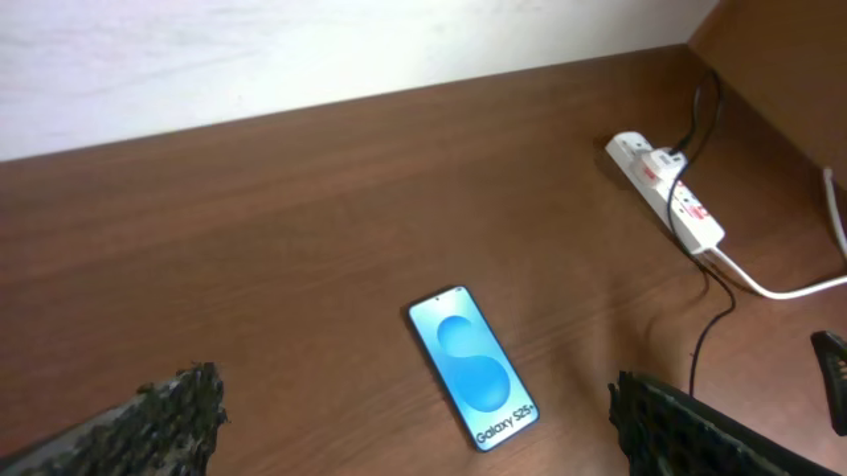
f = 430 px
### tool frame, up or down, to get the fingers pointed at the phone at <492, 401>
Down.

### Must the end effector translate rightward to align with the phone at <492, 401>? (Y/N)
Y.

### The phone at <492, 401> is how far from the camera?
16.7 inches.

